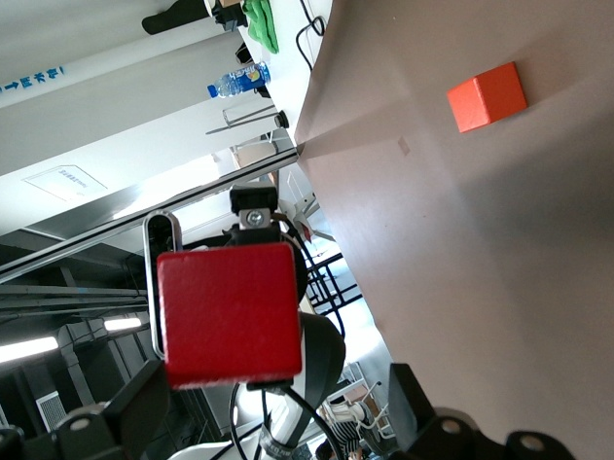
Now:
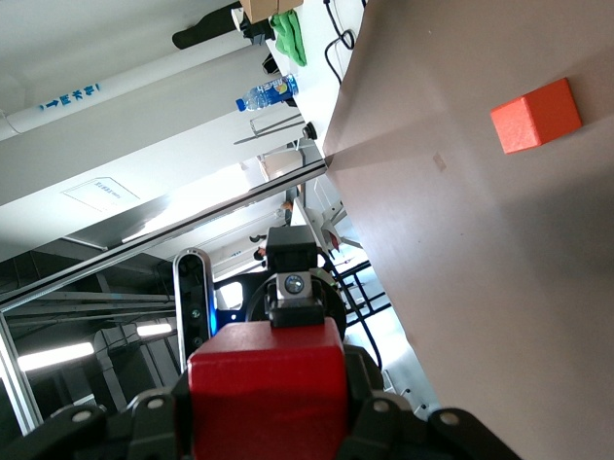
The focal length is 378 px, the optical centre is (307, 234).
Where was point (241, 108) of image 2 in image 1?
[213, 94]
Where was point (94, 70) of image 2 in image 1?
[58, 51]
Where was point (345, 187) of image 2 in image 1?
[316, 175]
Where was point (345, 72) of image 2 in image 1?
[316, 59]
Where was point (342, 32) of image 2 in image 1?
[312, 19]
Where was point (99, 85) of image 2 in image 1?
[64, 68]
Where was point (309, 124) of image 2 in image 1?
[281, 113]
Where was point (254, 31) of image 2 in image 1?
[226, 17]
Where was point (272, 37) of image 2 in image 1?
[245, 23]
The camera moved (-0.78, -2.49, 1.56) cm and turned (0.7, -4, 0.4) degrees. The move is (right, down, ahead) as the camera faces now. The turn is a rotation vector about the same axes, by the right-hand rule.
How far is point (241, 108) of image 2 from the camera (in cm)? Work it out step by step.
Same point in image 1: (213, 94)
Lens distortion: small
Corrected for the turn = (213, 94) rotated by (-0.7, 4, -0.4) degrees = (240, 102)
Shift in y = 102 - 108 = -6 px, too small to triangulate
Depth by eye: about 126.1 cm
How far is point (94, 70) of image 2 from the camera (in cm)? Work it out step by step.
Same point in image 1: (58, 51)
Lens distortion: small
Corrected for the turn = (58, 51) rotated by (-0.7, 4, -0.4) degrees = (94, 66)
Shift in y = 66 - 70 = -4 px, too small to triangulate
Depth by eye: about 241.8 cm
